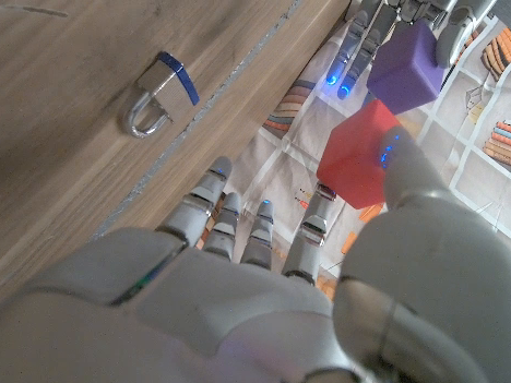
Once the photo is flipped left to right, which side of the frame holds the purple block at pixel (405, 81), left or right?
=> left
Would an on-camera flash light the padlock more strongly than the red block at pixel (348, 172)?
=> no
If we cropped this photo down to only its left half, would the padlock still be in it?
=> yes
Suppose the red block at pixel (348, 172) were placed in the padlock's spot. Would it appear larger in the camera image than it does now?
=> no
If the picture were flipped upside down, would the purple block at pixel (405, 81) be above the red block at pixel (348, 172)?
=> no
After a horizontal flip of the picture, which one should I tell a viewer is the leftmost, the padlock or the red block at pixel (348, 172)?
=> the red block
